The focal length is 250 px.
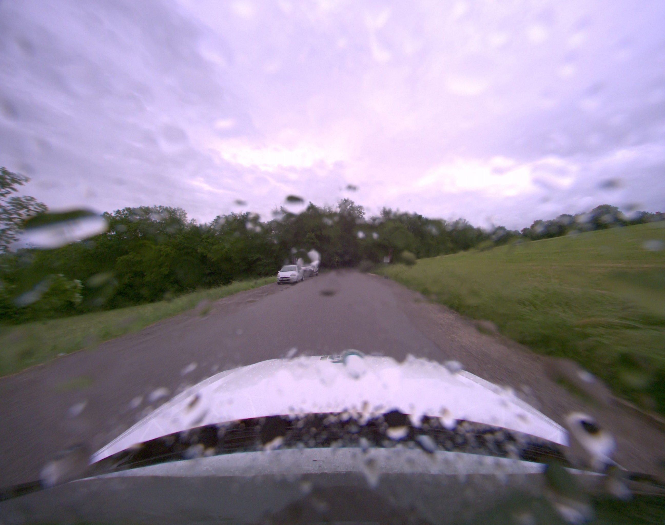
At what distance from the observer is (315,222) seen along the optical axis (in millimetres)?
45970

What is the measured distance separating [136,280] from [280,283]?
4900cm

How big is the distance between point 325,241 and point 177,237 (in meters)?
33.9

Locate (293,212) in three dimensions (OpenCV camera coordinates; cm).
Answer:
(-837, -924, 4750)

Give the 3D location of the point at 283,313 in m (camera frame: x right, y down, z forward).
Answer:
(-1.55, 1.51, 7.23)

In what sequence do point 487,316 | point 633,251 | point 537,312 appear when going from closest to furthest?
point 537,312 → point 487,316 → point 633,251

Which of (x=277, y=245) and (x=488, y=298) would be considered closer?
(x=488, y=298)

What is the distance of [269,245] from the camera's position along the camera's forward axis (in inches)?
1949

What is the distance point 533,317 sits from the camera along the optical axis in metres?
4.89

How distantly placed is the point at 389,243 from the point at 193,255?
3874 centimetres

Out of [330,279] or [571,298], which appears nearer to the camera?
[571,298]

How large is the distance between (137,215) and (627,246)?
239 feet

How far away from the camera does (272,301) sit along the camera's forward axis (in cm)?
961

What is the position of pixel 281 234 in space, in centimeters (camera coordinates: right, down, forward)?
(-1055, -497, 4739)

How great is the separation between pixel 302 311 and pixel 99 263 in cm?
7142

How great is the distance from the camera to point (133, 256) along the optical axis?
51908 mm

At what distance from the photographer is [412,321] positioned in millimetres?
6245

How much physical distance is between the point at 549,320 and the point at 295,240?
146 feet

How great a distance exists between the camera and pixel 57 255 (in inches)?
2032

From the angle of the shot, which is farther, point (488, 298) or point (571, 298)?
point (488, 298)

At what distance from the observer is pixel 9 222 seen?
7275mm

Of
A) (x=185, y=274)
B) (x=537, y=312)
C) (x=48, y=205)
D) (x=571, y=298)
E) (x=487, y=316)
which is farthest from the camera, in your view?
(x=185, y=274)

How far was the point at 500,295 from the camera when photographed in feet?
21.7
